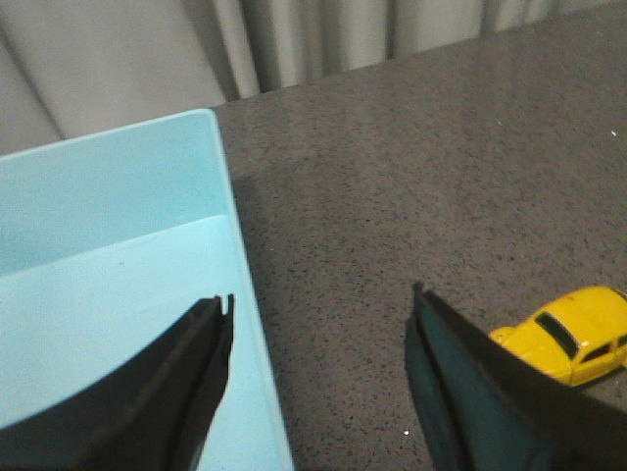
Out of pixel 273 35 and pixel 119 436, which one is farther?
pixel 273 35

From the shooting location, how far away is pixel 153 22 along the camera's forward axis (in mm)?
493

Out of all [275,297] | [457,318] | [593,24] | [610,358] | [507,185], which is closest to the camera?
[457,318]

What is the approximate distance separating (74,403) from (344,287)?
0.956ft

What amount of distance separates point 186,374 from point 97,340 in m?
0.294

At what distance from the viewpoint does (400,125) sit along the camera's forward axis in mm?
499

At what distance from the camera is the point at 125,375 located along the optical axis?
0.078m

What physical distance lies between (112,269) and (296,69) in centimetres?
33.1

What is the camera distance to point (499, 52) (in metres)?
0.586

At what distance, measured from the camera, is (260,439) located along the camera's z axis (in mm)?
282

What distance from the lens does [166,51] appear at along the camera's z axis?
51.5 centimetres

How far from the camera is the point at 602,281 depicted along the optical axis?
0.333 m

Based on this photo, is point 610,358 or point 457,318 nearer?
point 457,318

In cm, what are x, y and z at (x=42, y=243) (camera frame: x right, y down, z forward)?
(-21.9, 2.3, 39.4)

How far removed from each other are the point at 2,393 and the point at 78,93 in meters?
0.322

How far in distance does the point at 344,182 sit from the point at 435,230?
99mm

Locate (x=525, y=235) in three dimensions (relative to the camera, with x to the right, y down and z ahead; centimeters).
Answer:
(16.1, 1.5, 37.0)

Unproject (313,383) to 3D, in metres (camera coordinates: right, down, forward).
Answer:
(-0.001, 0.104, 0.303)

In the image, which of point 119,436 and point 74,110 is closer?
point 119,436

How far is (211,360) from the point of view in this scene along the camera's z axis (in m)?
0.100

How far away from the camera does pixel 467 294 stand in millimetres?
337

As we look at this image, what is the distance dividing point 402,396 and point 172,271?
199mm

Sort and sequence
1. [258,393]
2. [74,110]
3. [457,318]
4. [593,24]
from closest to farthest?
[457,318] → [258,393] → [74,110] → [593,24]
